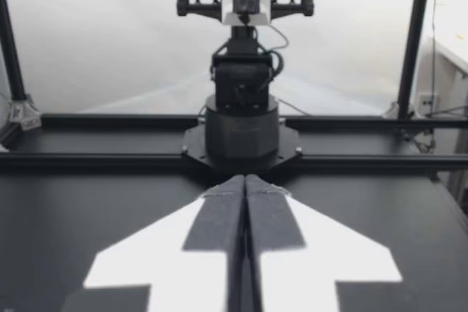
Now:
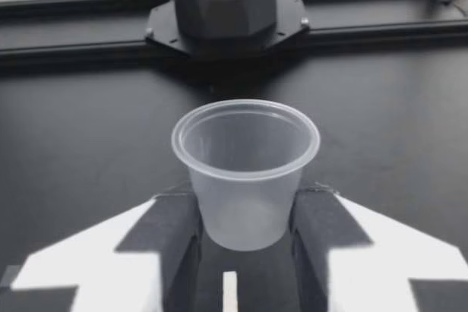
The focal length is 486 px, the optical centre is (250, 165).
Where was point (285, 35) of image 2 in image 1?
[283, 158]
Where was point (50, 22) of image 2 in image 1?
[106, 133]
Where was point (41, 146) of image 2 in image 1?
[105, 229]
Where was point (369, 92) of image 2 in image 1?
[343, 205]
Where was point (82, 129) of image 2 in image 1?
[134, 219]
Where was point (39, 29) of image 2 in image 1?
[98, 139]
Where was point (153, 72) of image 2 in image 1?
[186, 179]
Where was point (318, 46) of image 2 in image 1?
[309, 168]
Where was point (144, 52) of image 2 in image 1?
[179, 163]
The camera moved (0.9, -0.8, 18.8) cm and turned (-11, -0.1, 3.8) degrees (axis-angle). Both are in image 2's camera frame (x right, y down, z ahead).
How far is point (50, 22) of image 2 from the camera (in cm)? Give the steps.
Same point in image 1: (106, 133)
Lens distortion: small
With the camera's turn undone = (106, 133) rotated by (11, 0.1, -3.8) degrees = (98, 47)
Shift in x = 98 - 50 = 48 px
Pixels from centre = 98 - 250 = -152 px
Depth = (focal length × move right - pixels from centre × move ahead) / shift = (486 × 0.9 - (-152) × 18.8) / 48 = (437.4 - (-2857.6)) / 48 = 3295 / 48 = 68.6 cm
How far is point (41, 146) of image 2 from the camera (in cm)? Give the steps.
Same point in image 1: (105, 229)
Lens distortion: small
With the camera's turn undone = (105, 229) rotated by (11, 0.1, -3.8) degrees = (109, 145)
Shift in x = 109 - 41 = 68 px
Pixels from centre = 109 - 250 = -141 px
Depth = (focal length × move right - pixels from centre × move ahead) / shift = (486 × 0.9 - (-141) × 18.8) / 68 = (437.4 - (-2650.8)) / 68 = 3088.2 / 68 = 45.4 cm
